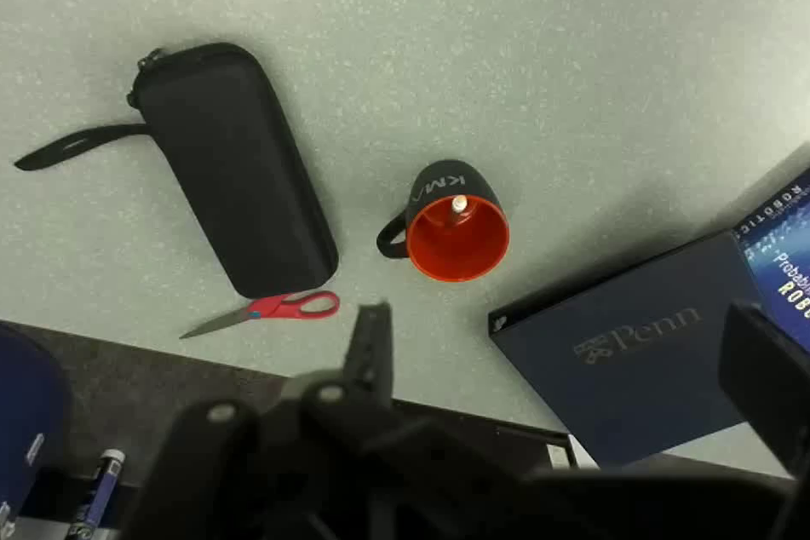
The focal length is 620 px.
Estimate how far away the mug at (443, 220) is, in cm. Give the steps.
True size ≈ 9.9 cm
Edge pixels: (409, 198), (501, 258)
Apparent size = √((501 - 409)² + (258 - 198)²) = 110 px
Distance from the camera = focal length · true size / apparent size = 620 · 9.9 / 110 = 55.8 cm
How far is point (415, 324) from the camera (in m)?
0.699
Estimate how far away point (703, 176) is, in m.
0.616
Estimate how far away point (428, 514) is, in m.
0.083
